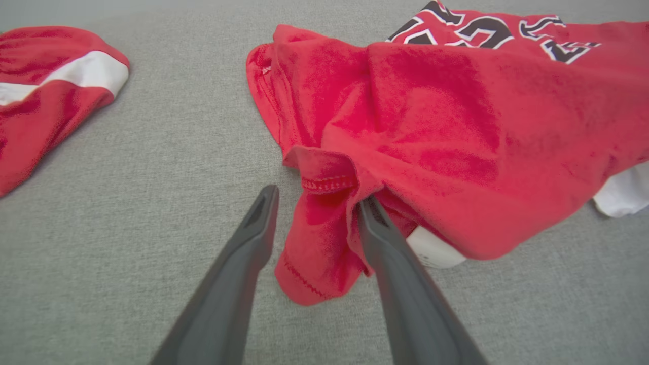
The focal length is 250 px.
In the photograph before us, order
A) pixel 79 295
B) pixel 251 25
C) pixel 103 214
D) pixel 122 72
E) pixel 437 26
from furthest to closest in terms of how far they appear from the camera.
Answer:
pixel 251 25, pixel 122 72, pixel 437 26, pixel 103 214, pixel 79 295

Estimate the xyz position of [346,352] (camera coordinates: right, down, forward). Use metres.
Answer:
(0.012, 0.091, 0.125)

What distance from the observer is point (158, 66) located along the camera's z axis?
23.0 cm

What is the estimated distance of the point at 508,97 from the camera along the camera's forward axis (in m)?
0.140

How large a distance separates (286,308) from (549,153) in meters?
0.175

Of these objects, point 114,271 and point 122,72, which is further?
point 122,72

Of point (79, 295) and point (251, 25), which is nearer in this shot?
point (79, 295)

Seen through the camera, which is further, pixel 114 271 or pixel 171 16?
pixel 171 16

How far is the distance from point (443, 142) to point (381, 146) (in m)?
0.036

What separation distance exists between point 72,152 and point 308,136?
0.184 m

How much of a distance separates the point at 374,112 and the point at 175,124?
153 mm

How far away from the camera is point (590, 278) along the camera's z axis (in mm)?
138

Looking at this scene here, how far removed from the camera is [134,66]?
0.232 metres

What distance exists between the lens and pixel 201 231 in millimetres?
151

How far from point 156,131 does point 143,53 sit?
11.8 cm

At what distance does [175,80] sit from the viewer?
0.218m

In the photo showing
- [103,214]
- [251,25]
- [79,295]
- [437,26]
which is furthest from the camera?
[251,25]

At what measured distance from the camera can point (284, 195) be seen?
6.29 inches

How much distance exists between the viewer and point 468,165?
0.438 ft

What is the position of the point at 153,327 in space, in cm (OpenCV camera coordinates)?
(-9.1, 8.1, 12.8)

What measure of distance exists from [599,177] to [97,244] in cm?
30.3

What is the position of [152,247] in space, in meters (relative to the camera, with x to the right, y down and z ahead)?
(-0.103, 0.043, 0.147)

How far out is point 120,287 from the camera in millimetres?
136
